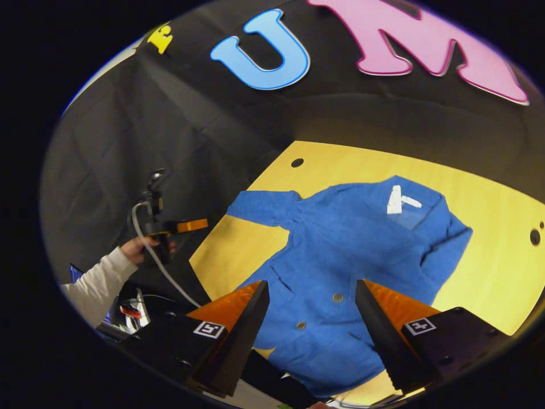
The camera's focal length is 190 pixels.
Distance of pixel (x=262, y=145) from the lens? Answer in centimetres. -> 87.2 centimeters
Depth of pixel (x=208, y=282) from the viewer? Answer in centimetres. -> 55.1 centimeters
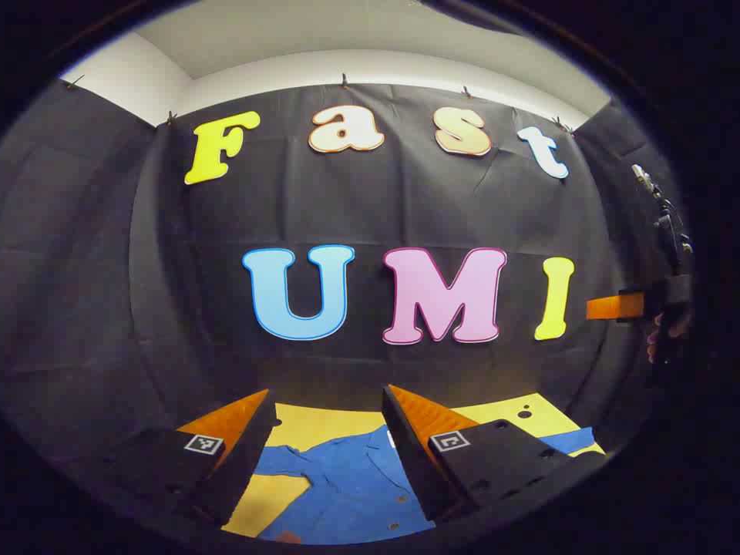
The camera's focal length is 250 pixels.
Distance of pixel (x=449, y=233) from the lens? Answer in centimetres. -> 59.1 centimeters
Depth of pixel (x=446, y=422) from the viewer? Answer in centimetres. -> 8.9 centimeters
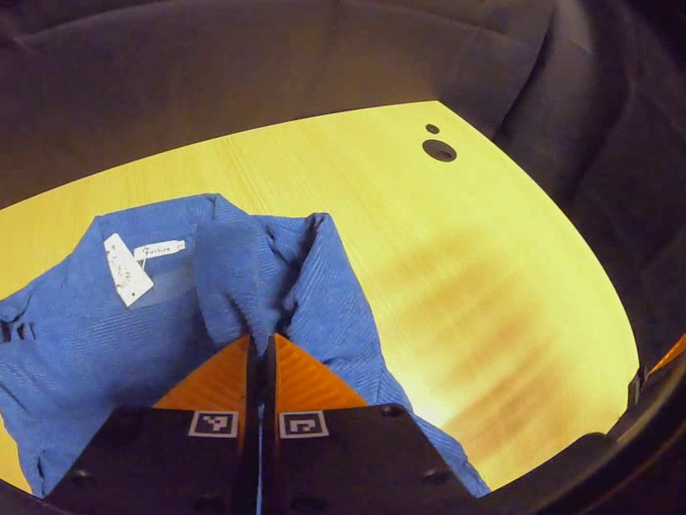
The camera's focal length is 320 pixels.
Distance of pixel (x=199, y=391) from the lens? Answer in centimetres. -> 9.0 centimeters
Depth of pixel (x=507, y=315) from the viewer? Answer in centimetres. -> 34.6 centimeters
